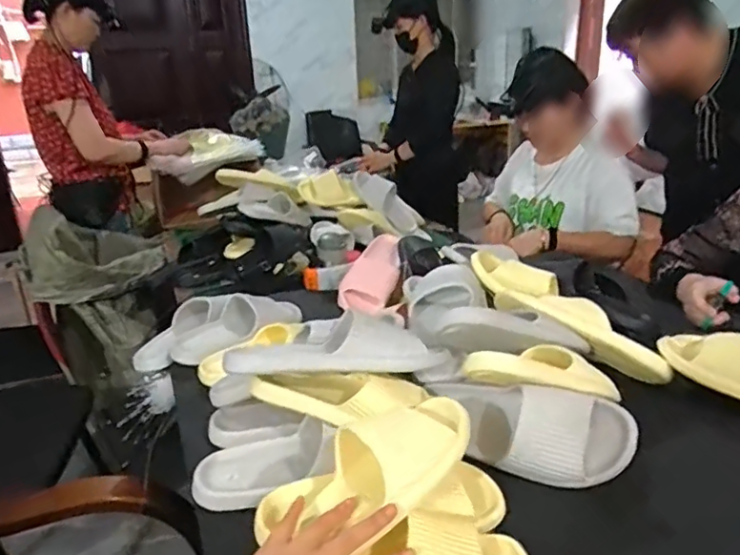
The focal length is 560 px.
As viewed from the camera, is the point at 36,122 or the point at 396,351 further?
the point at 36,122

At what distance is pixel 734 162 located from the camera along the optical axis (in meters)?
1.329

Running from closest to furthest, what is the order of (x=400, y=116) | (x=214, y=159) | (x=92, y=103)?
(x=92, y=103) < (x=214, y=159) < (x=400, y=116)

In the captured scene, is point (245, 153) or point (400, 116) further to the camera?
point (400, 116)

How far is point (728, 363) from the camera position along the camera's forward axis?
0.756 m

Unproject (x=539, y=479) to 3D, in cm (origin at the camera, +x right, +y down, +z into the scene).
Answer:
(19.2, 22.9, 63.9)

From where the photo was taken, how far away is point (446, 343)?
28.38 inches

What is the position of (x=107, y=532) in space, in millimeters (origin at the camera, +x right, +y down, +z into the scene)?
(-760, 738, 1625)

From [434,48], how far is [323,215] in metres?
1.011

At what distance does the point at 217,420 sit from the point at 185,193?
1673 millimetres

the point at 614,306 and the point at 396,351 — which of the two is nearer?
the point at 396,351

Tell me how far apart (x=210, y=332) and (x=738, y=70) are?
1.295 meters

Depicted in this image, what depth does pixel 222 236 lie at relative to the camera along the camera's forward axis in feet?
5.548

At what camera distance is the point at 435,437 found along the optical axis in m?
0.547

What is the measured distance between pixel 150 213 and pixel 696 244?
6.754 feet

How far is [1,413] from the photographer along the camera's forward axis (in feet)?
4.371

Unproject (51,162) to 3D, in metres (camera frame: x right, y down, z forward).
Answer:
(-1.148, -0.413, 2.023)

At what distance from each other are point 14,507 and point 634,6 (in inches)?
65.62

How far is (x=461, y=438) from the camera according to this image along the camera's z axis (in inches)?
21.52

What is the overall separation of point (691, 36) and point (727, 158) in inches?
11.98

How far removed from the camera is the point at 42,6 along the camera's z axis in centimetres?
189.5

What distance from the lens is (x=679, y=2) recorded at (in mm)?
1346

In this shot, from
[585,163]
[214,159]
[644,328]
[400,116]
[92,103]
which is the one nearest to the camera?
[644,328]
